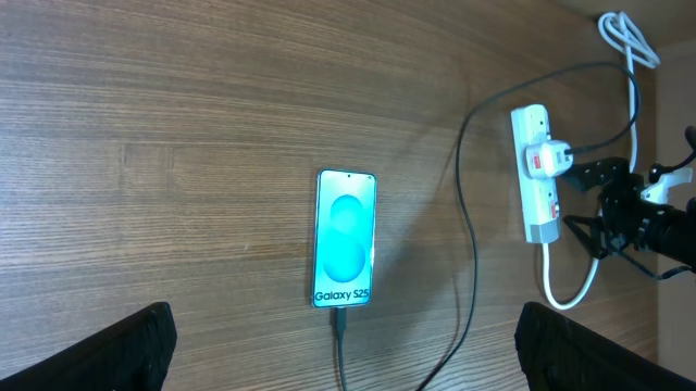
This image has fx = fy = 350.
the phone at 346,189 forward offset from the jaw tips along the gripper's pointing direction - 27.7 cm
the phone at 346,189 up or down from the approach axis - down
